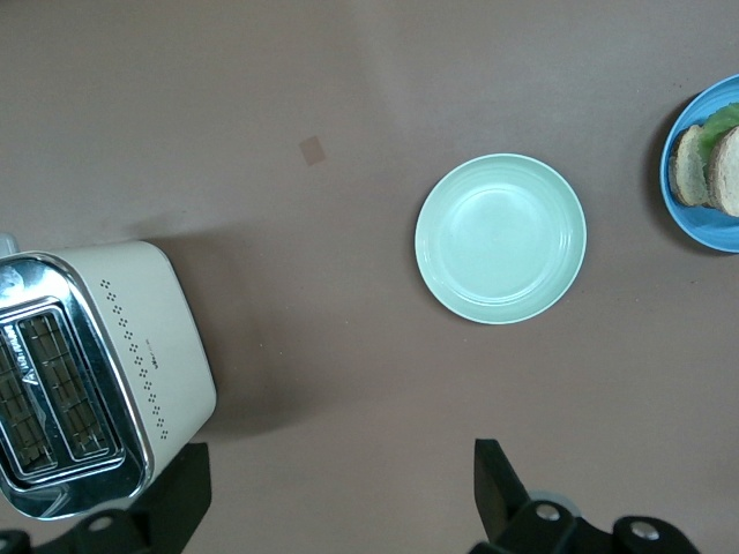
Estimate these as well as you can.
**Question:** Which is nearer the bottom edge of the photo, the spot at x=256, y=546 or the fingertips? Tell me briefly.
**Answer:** The spot at x=256, y=546 is nearer the bottom of the photo than the fingertips.

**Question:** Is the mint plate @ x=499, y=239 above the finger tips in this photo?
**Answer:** Yes.

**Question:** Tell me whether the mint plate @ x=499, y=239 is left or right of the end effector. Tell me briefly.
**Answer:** Easy: right.

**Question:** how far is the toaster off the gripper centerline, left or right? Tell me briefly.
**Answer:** Just about 25.5 cm left.

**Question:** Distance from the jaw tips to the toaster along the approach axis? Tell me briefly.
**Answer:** Estimated 23.4 cm.

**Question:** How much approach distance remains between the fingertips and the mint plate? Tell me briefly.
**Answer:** 38.0 cm.

